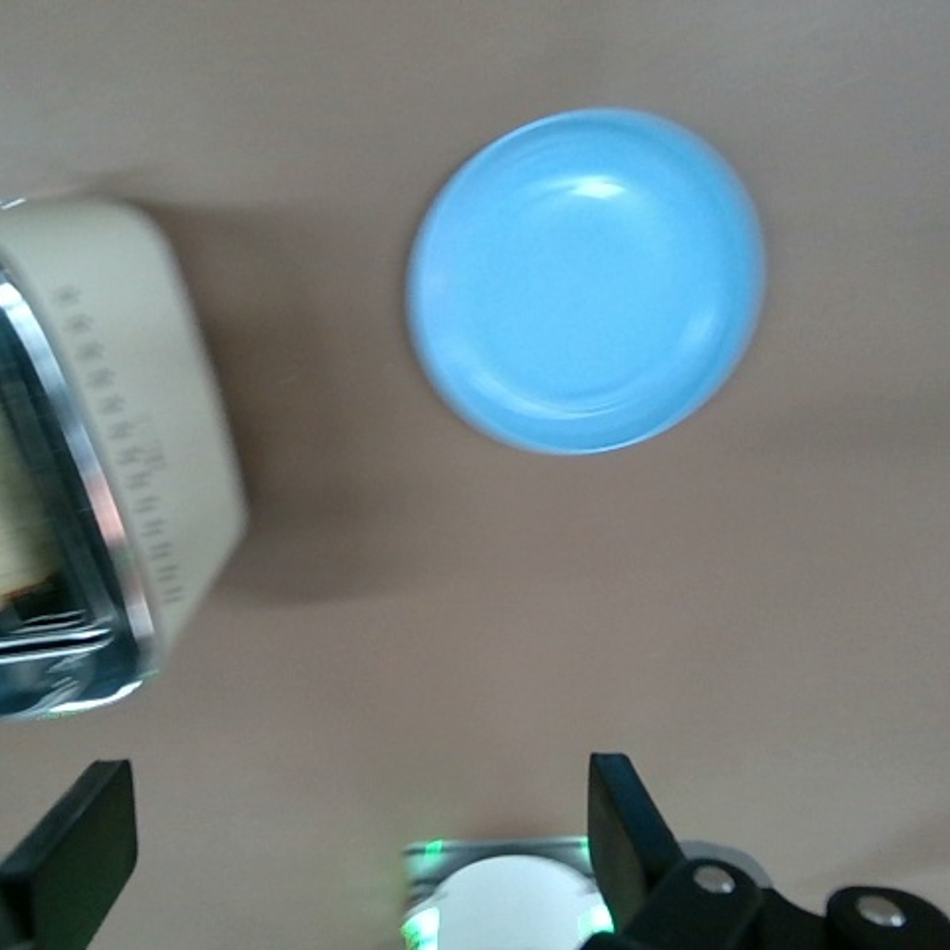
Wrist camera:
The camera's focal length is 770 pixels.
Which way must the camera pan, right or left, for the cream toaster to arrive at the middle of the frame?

left

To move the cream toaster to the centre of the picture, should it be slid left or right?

right

